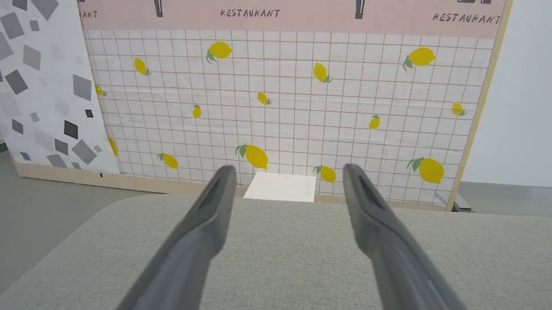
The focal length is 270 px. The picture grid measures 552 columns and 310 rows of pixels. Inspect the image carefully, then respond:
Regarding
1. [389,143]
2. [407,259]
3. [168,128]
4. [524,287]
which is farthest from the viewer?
[168,128]

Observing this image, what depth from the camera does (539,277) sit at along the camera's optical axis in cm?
29.1

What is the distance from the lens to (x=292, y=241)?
1.184ft

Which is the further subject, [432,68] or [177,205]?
[432,68]

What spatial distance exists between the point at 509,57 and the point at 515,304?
3.067ft

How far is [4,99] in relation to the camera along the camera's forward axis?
3.397 ft

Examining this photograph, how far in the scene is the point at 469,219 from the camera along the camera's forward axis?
15.98 inches

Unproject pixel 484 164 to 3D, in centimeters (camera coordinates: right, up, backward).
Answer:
(80.4, -3.7, -102.0)

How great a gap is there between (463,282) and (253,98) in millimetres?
730

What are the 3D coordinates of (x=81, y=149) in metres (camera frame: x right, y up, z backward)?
(-0.782, 0.022, -1.079)

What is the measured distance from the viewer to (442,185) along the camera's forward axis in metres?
0.889

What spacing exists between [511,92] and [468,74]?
0.316 m

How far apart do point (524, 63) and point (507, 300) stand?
0.956 metres

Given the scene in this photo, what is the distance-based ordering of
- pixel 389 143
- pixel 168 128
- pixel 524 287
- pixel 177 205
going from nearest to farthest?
pixel 524 287 < pixel 177 205 < pixel 389 143 < pixel 168 128

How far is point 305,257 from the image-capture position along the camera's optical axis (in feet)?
1.087

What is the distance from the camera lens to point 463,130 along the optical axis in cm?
81.0

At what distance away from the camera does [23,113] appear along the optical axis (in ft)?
3.445

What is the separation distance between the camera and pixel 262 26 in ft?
2.576

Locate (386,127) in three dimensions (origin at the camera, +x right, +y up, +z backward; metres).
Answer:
(0.346, 0.089, -0.846)

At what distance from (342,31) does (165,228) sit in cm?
68.0

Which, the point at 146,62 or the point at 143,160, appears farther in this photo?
the point at 143,160

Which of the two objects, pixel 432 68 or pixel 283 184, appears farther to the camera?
pixel 283 184

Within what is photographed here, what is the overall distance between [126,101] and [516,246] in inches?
43.00
